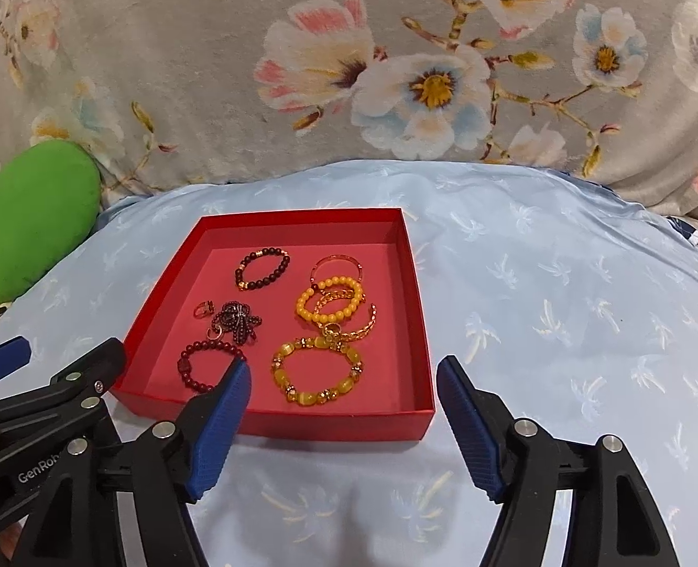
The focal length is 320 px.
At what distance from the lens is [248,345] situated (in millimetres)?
279

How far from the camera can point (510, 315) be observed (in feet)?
0.953

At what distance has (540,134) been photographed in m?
0.442

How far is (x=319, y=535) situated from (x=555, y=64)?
619 millimetres

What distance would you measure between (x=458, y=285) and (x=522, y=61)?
36.0cm

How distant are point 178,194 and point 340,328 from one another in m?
0.403

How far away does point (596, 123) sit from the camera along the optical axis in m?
0.392

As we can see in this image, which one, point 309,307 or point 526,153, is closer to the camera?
point 309,307

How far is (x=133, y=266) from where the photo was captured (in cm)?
36.8

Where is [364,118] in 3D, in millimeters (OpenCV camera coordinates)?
(25, -256, 458)

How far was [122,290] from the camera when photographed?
33.6 centimetres

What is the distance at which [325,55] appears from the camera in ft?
1.218

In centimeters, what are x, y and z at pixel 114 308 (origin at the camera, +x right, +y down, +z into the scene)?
(-27.8, 3.1, 31.3)

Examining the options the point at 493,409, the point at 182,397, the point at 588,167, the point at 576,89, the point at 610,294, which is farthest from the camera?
the point at 588,167

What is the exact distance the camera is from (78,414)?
0.064 meters

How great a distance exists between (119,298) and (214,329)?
0.515ft

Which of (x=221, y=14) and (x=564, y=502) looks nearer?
(x=564, y=502)

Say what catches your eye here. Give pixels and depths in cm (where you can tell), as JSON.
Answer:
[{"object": "grey floral cushion", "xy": [237, 61], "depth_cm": 36.8}, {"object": "orange-yellow beaded bracelet", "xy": [329, 298]}, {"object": "chunky amber bead bracelet", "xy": [318, 371]}, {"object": "gold chain bracelet", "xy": [361, 332]}, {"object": "thin copper bangle", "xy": [337, 266]}]
